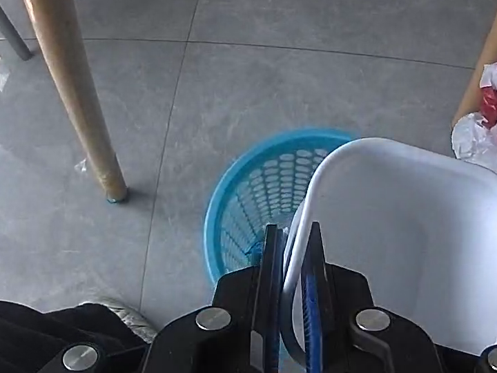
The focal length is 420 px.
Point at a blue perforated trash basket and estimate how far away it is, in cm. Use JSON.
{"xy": [263, 193], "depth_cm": 59.2}
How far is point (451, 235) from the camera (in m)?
0.115
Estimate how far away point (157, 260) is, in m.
0.679
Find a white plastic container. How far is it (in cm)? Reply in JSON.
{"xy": [412, 232], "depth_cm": 12.0}
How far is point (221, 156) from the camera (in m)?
0.772
